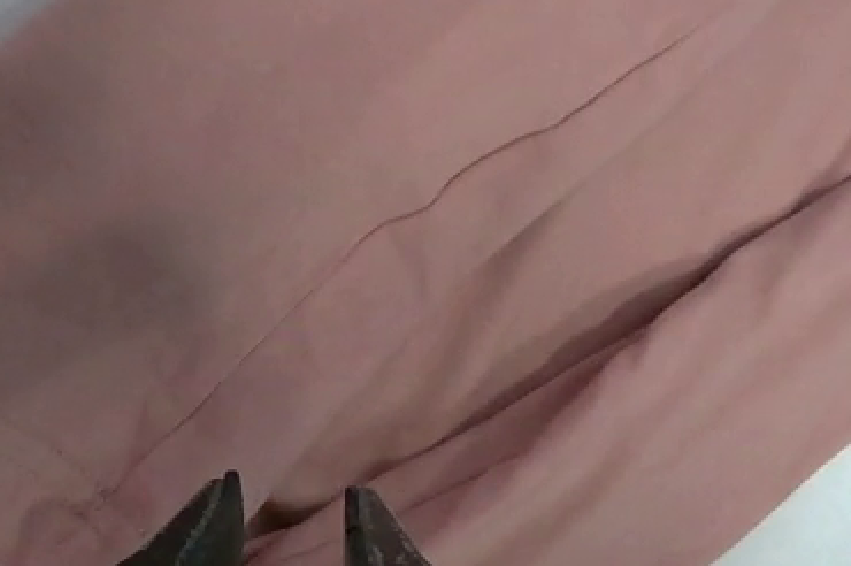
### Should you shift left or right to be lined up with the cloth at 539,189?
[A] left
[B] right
[B] right

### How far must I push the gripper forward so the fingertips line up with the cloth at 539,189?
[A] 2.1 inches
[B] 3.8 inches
[B] 3.8 inches

